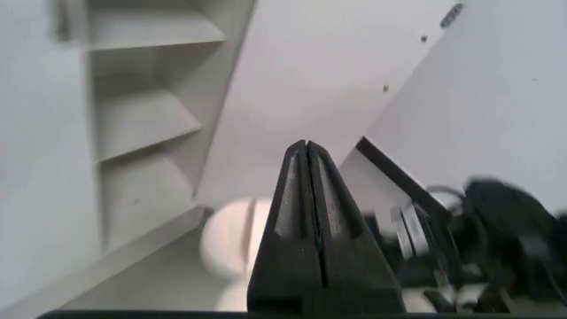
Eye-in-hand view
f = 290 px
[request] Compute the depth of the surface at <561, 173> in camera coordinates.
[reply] I'd say 90.7 centimeters.
